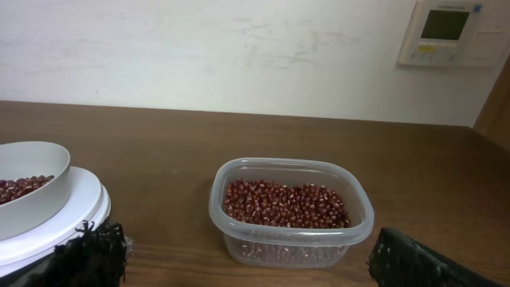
Find the gripper displacement, left-right and up-down in the camera view, that aligns it with the container @ x=269, y=246. Answer in centimeters. Return JSON. Positive means right and down.
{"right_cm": 1.5, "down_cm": 11.7}
After going 30 cm forward, am I still short of the bowl @ x=30, y=159? Return JSON.
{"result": false}
How much further along its pointing direction must the tool tip go to reach the level of the container @ x=269, y=246 (centimeters)? Return JSON.
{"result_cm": 10.8}
